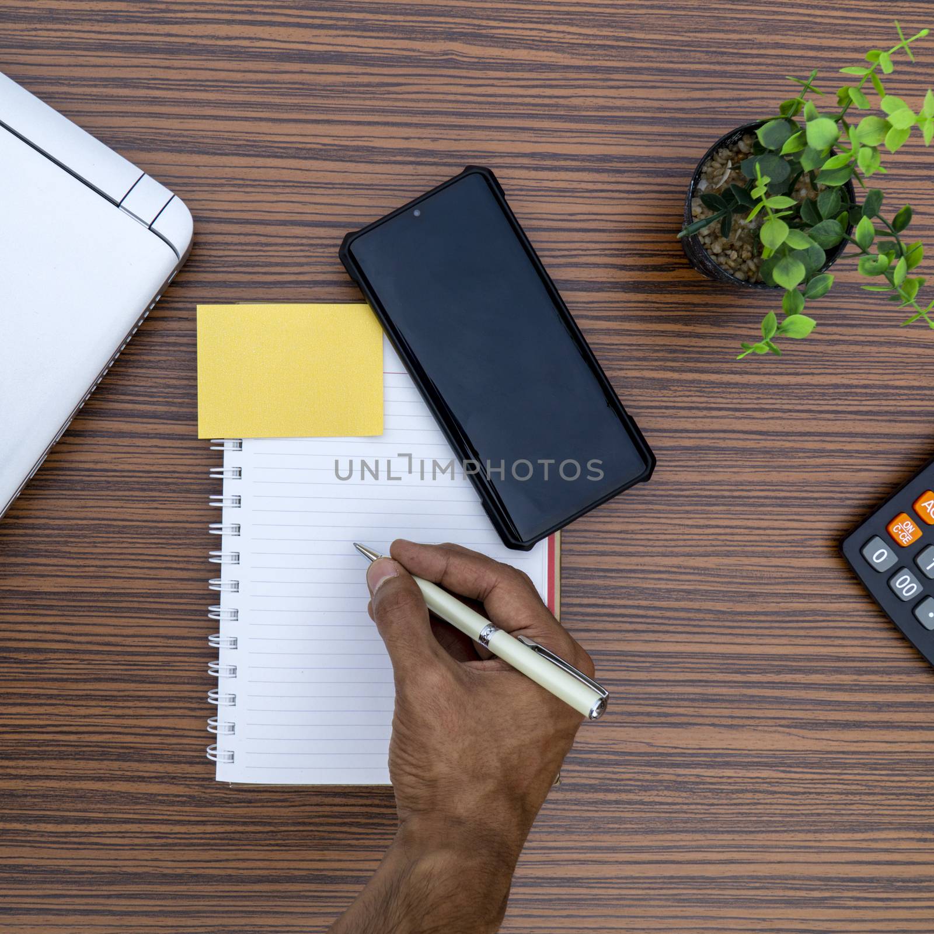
(1) Ignore everything else; how wide is the white spiral binding wire located at 218,609? [inches]
Solution: 0.5 inches.
(2) Ignore everything else; how wide is the lined notebook page located at 325,592?
A: 4.3 inches
B: 8.5 inches
C: 6.1 inches
D: 12.0 inches
Solution: C
(3) Ignore everything else; how wide is the black phone case located at 437,401?
A: 1.2 inches
B: 1.9 inches
C: 3.1 inches
D: 4.9 inches
Solution: C
(4) Ignore everything else; how wide is the white ballpoint pen located at 513,648? [inches]
Solution: 0.5 inches.
